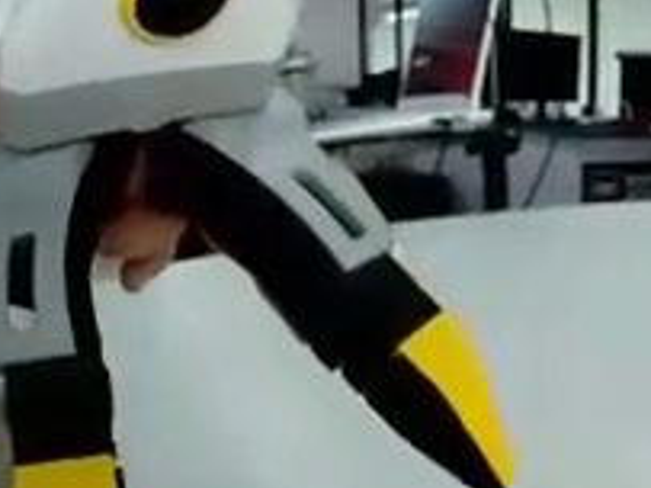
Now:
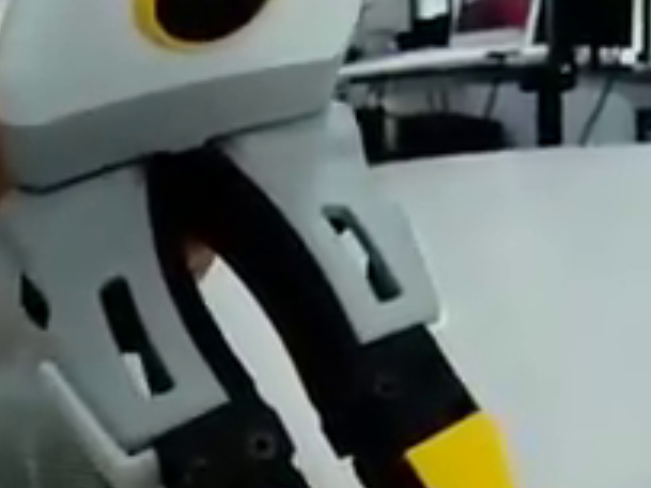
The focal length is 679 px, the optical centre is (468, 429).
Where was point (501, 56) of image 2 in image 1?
[448, 121]
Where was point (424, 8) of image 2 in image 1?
[374, 63]
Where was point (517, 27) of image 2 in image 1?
[463, 92]
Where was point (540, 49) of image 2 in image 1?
[485, 114]
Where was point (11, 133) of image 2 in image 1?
moved
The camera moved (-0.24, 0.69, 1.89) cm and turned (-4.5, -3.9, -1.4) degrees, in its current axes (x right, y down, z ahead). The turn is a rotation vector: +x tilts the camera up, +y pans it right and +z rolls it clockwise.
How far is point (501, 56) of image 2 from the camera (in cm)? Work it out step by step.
Same point in image 1: (448, 121)
Lens distortion: too large to triangulate
Depth: about 64.8 cm
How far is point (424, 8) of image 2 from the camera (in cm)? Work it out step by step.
Same point in image 1: (374, 63)
Lens distortion: too large to triangulate
Depth: about 448.9 cm
